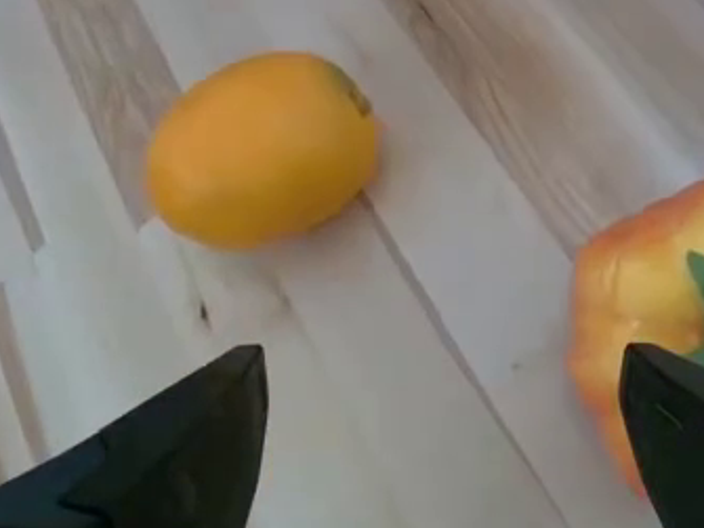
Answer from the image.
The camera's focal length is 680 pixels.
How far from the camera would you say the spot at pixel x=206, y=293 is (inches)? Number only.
10.4
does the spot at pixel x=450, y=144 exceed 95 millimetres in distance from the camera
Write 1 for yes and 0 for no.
1
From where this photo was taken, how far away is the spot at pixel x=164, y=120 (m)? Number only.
0.225
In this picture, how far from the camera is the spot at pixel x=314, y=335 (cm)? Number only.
24.0
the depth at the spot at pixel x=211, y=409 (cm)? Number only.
8.1
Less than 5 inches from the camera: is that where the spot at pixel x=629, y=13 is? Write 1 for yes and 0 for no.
0
